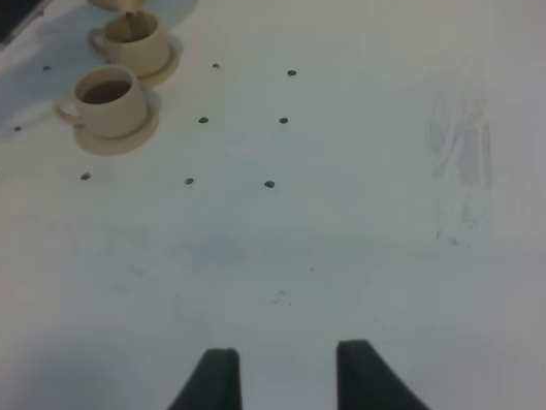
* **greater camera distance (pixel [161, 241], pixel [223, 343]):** pixel [161, 241]
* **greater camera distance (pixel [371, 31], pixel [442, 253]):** pixel [371, 31]
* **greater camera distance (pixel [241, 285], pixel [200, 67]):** pixel [200, 67]
